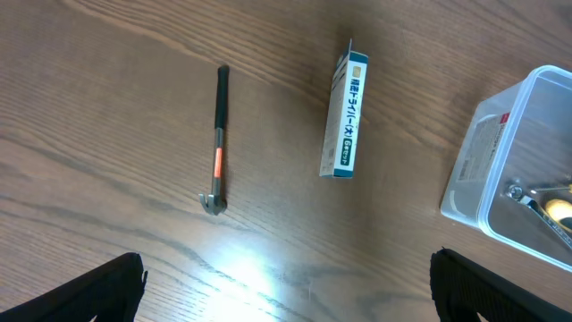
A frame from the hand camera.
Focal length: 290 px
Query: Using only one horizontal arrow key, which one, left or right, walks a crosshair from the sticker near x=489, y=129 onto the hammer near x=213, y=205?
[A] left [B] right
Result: A
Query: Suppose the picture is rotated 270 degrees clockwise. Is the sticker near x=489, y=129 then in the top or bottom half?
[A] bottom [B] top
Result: B
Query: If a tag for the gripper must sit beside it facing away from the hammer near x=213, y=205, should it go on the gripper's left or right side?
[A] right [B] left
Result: A
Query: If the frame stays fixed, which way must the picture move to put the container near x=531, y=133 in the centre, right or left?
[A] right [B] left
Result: B
